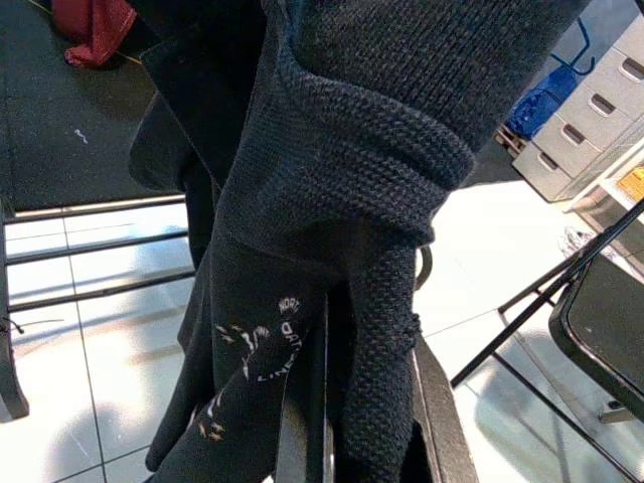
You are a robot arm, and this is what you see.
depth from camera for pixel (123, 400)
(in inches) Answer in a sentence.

Pixel (123, 400) appears at a camera distance of 32.5 inches.

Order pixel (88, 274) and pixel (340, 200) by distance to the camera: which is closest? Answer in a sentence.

Of pixel (88, 274) and pixel (340, 200), the shallower in depth is pixel (340, 200).

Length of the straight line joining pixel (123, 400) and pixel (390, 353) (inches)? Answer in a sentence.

Going straight from pixel (123, 400) to pixel (390, 353) covers 36.4 inches.

